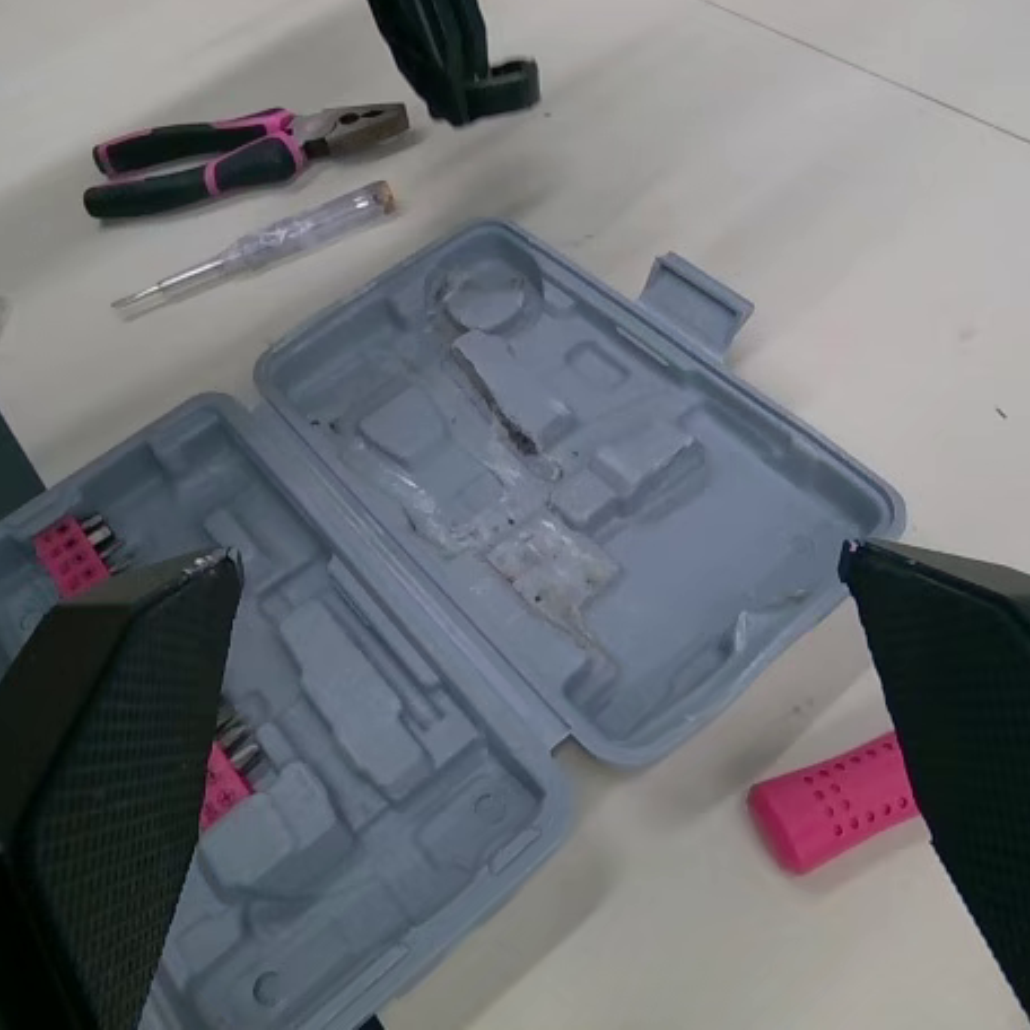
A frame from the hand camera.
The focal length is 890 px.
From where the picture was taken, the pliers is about 16.1in away.
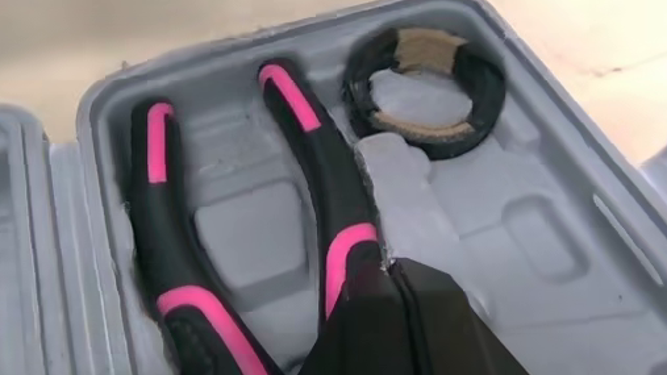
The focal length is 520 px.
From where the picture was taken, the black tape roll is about 6.1in away.
